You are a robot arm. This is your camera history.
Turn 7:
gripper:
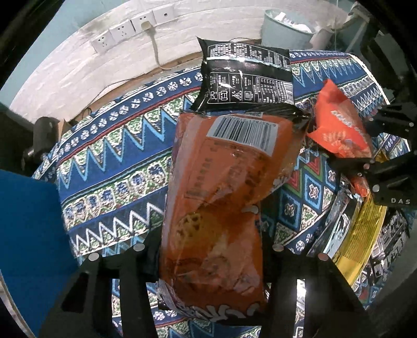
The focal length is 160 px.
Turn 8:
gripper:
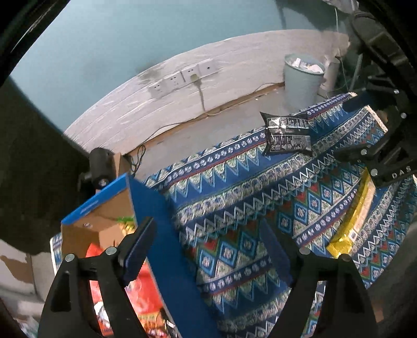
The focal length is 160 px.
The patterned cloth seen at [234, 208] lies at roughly 0.261 metres from the camera.
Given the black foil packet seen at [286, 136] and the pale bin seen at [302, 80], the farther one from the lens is the pale bin.
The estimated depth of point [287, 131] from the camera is 0.263 metres.
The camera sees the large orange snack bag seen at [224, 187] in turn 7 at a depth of 0.070 metres.
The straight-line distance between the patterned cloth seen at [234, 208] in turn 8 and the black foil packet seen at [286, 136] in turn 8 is 0.161 metres.
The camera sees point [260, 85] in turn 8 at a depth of 0.824 metres.
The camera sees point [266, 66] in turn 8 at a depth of 0.717 metres.
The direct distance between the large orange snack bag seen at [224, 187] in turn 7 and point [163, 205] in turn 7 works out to 0.084 metres.
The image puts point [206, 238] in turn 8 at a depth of 0.239 metres.
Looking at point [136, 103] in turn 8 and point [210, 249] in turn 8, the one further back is point [136, 103] in turn 8.
